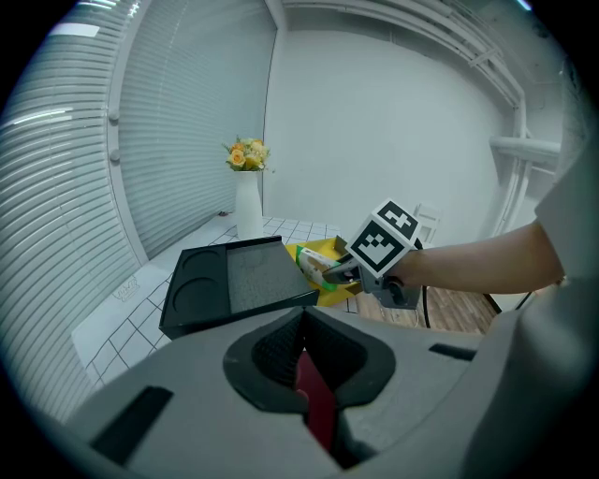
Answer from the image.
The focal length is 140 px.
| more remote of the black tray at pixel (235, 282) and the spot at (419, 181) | the spot at (419, 181) |
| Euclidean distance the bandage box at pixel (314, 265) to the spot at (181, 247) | 47.2 cm |
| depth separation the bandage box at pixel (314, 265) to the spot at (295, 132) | 75.7 cm |
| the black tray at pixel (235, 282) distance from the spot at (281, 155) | 124.2 cm |
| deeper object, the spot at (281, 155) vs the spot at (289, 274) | the spot at (281, 155) |
